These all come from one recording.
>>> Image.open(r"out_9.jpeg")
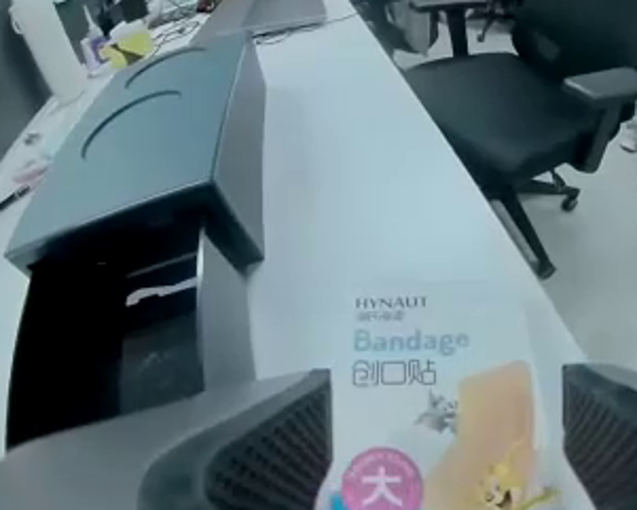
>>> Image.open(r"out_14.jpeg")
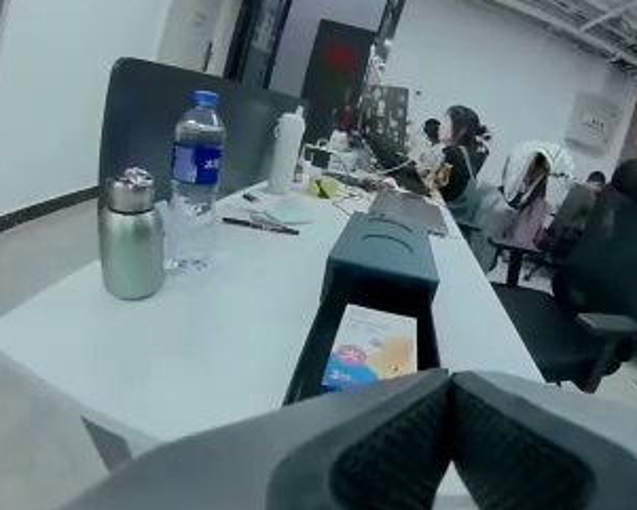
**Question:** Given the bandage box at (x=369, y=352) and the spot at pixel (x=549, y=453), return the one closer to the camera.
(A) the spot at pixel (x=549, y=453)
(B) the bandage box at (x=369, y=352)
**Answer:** A

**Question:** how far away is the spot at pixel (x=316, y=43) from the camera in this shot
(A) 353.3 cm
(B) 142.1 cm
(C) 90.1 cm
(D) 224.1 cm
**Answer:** A

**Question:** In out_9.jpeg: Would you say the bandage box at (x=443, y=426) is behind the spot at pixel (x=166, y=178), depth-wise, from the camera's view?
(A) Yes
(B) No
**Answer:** B

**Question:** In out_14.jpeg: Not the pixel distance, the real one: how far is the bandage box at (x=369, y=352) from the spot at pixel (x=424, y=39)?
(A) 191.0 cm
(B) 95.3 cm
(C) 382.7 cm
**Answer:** C

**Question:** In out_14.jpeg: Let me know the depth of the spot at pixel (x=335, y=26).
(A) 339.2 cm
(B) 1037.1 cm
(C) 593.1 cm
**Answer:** A

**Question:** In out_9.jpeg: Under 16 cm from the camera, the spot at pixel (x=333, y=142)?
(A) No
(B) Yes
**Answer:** A

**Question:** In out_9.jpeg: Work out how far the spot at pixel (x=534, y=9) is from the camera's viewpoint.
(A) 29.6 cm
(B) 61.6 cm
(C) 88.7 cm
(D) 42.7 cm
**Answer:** B

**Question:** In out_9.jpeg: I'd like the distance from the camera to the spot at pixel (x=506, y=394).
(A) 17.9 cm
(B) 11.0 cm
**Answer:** B

